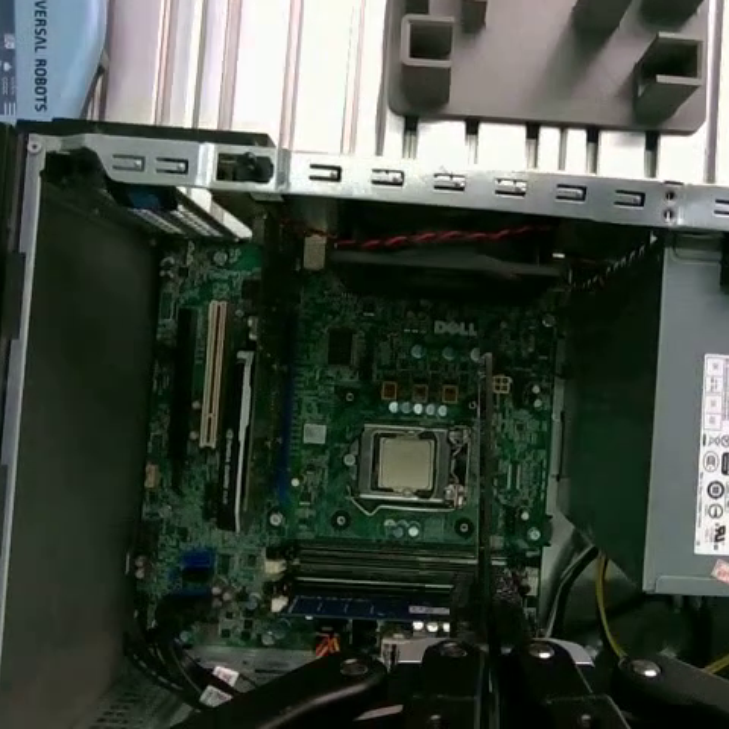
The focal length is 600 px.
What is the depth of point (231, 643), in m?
0.362
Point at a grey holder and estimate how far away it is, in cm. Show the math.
Position in the image: (606, 64)
Endpoints: (386, 66), (705, 66)
Span in the image = 705 - 386 = 319 px
Actual span ~ 19.4 cm
Depth = focal length * actual span / span in the image = 600 * 19.4 / 319 = 36.5 cm
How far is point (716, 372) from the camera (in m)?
0.235
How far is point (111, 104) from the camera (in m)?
0.375
